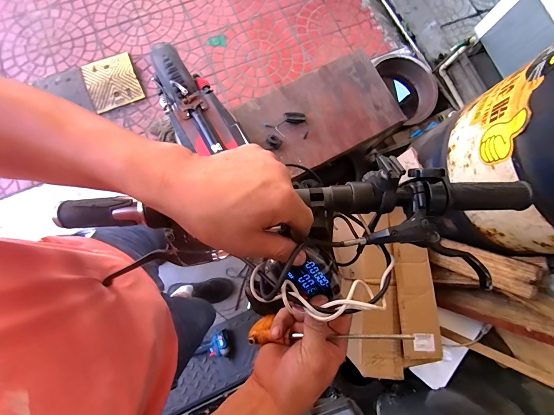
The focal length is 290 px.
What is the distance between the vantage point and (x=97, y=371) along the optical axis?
0.281 metres

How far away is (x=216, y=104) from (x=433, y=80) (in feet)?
3.840

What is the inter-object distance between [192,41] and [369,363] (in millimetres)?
1705

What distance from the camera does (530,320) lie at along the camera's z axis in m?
0.916

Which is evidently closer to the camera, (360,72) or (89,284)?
(89,284)

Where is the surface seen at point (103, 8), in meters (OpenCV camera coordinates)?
(-0.956, -1.098, 1.626)

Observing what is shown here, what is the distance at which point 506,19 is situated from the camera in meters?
1.174

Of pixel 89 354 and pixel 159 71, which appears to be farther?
pixel 159 71

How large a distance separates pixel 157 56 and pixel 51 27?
1.037m

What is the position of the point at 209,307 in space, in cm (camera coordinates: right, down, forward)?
(-21.8, 32.0, 94.7)

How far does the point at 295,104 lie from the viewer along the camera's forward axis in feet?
3.618

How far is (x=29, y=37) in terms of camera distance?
154.8 centimetres

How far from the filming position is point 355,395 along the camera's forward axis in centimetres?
113.0

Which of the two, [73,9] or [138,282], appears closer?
[138,282]

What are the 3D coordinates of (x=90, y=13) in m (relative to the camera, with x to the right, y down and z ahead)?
(-1.021, -1.065, 1.617)

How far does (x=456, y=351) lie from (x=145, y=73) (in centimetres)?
186.0

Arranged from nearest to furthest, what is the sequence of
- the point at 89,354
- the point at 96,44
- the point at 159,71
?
the point at 89,354 < the point at 159,71 < the point at 96,44

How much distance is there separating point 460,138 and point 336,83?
0.488 m

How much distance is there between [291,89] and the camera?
110.6cm

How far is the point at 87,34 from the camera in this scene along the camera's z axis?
161.6cm

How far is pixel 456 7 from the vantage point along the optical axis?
1.605 m

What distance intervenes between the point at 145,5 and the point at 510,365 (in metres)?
2.276

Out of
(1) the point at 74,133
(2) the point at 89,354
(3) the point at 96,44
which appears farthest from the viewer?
(3) the point at 96,44
